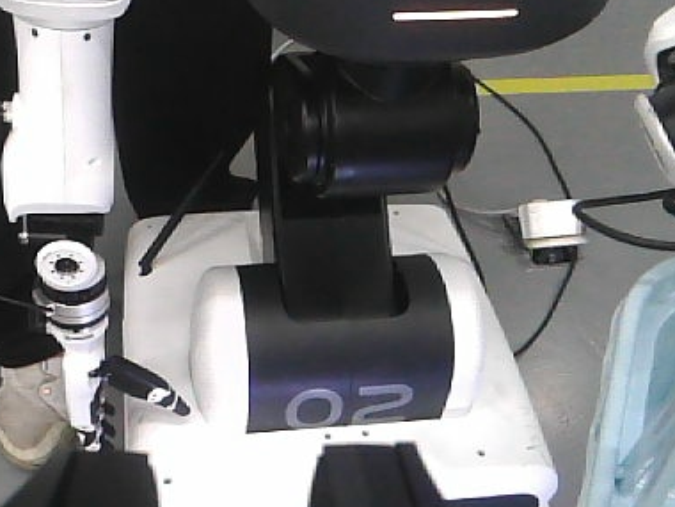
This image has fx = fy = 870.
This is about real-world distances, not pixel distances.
Prompt: Please give distance of the spot at (533, 299) from the spot at (194, 395).
Response: Around 78.7 cm.

Prompt: Please give distance of the spot at (167, 128) from the spot at (455, 433).
Response: Around 47.9 cm.

Prompt: Please give distance of the spot at (583, 189) from the spot at (402, 160).
Response: Around 114.6 cm.

Prompt: what depth is the spot at (533, 299) at
Response: Around 154.1 cm.

Prompt: Tell me the depth offset from the spot at (50, 235) to the spot at (194, 395).
Response: Around 22.1 cm.

Prompt: What depth does the camera see the spot at (583, 189) at?
Response: Around 176.4 cm.

